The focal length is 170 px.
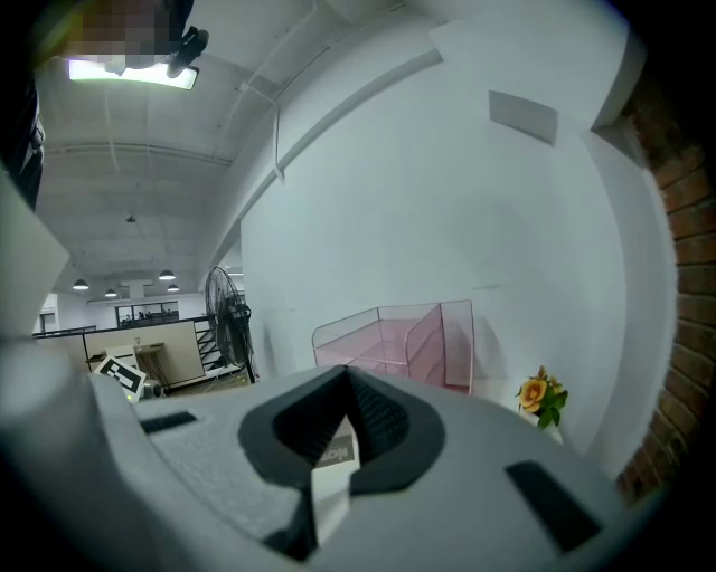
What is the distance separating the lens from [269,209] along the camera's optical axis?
48.81 inches

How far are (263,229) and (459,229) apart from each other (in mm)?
1409

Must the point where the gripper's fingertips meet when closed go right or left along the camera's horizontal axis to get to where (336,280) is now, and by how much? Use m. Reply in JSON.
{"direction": "left", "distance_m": 0.073}

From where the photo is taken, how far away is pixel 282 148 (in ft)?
3.28

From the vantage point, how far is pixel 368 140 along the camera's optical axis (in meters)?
0.64

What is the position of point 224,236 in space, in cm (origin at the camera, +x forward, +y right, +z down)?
(205.5, -185.8, -71.1)

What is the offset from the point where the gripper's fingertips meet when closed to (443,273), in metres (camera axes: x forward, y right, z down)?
(0.406, 0.304, -0.093)

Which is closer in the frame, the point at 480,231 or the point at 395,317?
the point at 480,231

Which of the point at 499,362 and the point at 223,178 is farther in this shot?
the point at 223,178

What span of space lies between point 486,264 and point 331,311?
0.68 m

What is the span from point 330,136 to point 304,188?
0.34 metres

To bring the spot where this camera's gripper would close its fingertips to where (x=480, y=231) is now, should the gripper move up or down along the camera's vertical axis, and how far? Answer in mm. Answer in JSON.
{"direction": "up", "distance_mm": 217}

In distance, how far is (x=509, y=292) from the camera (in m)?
0.39

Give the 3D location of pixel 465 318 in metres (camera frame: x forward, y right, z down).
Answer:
(0.437, 0.332, 0.099)

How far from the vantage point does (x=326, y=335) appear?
15.90 inches

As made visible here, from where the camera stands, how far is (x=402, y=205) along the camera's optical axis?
0.58 m

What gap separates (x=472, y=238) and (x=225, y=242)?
3.00m

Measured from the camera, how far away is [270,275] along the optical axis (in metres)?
1.25

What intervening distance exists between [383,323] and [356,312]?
173 mm

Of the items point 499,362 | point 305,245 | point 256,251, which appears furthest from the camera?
point 256,251

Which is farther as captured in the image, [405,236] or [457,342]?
[405,236]

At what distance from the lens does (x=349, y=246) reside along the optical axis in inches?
29.44

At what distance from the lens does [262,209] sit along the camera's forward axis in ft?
4.35

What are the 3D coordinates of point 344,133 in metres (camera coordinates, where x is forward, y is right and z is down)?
(0.730, -0.047, -0.820)

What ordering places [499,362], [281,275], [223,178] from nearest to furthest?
[499,362], [281,275], [223,178]

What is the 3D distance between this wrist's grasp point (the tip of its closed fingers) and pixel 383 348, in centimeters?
54.1

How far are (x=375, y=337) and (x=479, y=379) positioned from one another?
0.39 meters
